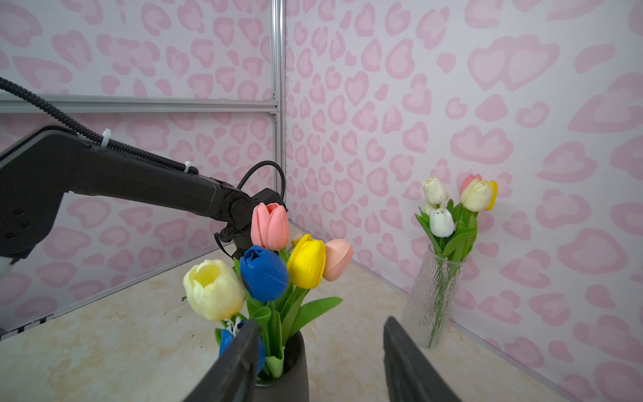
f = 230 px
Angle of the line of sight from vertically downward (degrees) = 66
